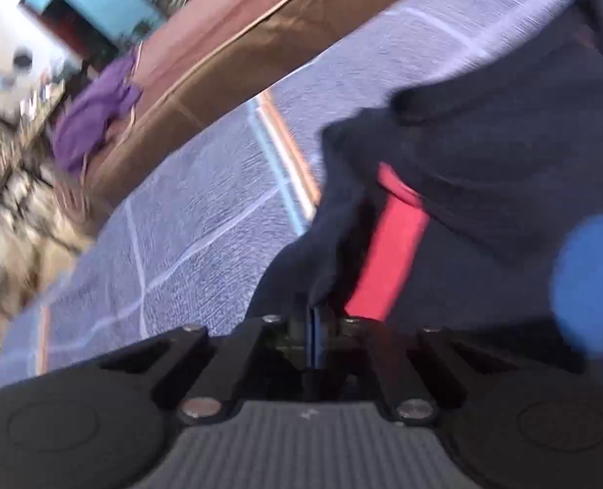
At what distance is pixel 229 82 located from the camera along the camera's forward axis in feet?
1.97

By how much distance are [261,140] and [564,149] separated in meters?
0.21

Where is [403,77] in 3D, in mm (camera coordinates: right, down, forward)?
(67, -109, 215)

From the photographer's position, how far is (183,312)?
23.2 centimetres

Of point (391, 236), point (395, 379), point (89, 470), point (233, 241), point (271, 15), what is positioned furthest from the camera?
point (271, 15)

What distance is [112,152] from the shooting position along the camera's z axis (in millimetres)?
591

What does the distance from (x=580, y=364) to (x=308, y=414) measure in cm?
10.7

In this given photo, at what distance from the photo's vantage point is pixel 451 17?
21.4 centimetres

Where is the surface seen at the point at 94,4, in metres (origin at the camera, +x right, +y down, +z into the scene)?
(-2.542, -2.820, 3.165)

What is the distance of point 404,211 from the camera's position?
6.60 inches

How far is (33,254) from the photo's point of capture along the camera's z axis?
240.4 centimetres

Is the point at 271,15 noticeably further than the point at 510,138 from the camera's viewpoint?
Yes

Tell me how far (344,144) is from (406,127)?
3.5 centimetres

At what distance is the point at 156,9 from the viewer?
11.168 feet

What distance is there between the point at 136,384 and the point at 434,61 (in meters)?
0.24

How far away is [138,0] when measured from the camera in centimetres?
335.1

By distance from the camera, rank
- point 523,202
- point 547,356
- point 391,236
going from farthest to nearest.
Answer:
point 391,236
point 523,202
point 547,356

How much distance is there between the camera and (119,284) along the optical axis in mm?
281

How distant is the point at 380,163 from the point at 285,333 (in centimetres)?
10.7

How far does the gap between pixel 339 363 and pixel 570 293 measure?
0.09 meters

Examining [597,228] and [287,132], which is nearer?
[597,228]

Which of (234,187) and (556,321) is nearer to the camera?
(556,321)

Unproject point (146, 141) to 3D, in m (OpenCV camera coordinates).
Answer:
(-0.282, -0.182, 0.601)
